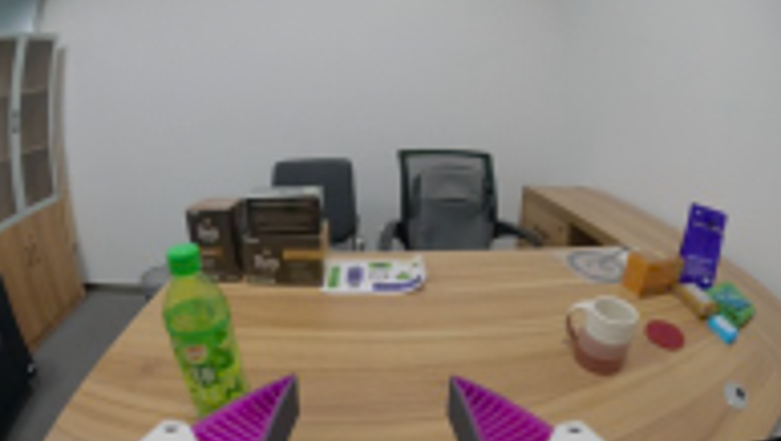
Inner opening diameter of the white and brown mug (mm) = 64
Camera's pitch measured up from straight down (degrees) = 72
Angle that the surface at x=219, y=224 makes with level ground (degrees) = 87
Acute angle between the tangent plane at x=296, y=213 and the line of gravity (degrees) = 5
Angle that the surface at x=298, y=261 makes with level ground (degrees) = 88
